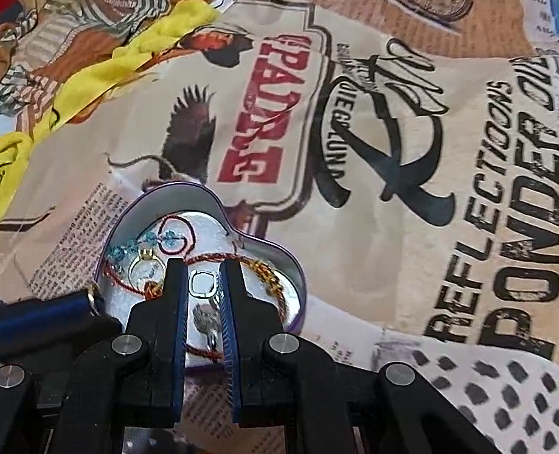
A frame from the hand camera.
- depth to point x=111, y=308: 16.0 cm
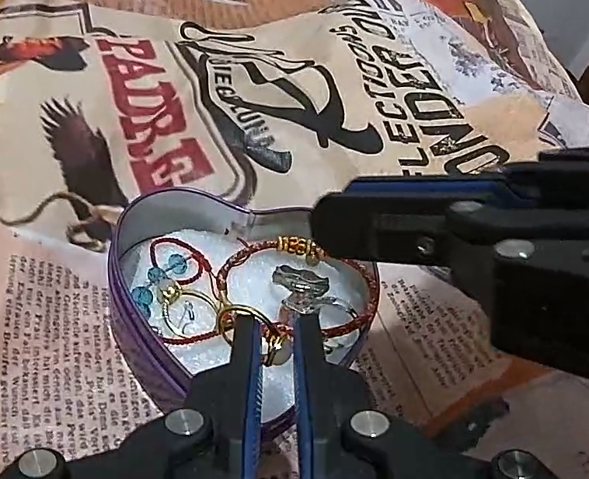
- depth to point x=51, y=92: 21.2 cm
